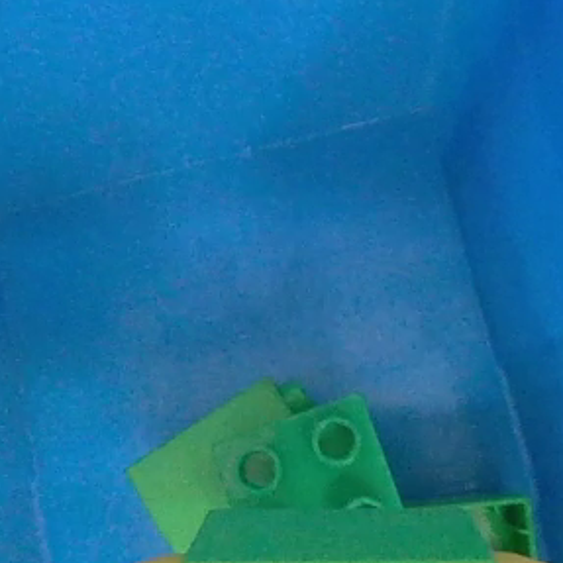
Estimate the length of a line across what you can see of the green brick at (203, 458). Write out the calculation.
Real size ~ 4.0 cm
Edge pixels: (152, 515), (274, 382)
Apparent size = sqrt((274 - 152)**2 + (515 - 382)**2) = 180 px
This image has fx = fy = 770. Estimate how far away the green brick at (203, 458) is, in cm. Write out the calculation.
Distance = focal length * real size / apparent size = 770 * 4.0 / 180 = 17.1 cm
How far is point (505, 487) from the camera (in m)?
0.197
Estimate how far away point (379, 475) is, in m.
0.151
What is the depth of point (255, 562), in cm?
7.1
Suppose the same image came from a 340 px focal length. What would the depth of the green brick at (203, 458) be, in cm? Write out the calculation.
Distance = focal length * real size / apparent size = 340 * 4.0 / 180 = 7.6 cm
